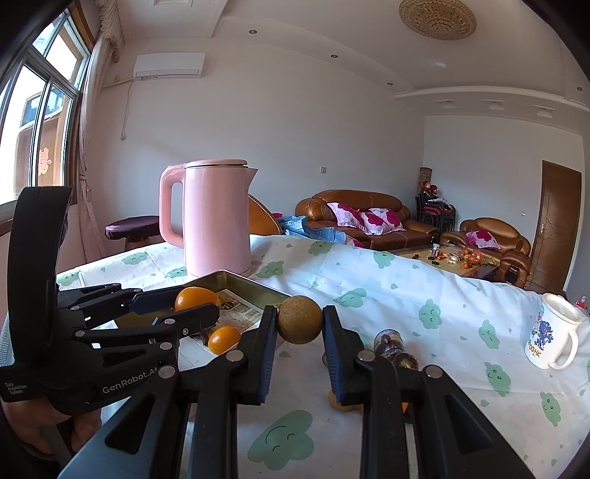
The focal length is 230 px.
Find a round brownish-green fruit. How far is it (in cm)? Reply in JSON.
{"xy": [299, 321], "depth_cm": 10.6}
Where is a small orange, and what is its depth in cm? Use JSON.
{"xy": [226, 336], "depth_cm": 22.6}
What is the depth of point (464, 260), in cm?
158.6
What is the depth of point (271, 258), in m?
0.49
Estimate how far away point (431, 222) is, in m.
3.45
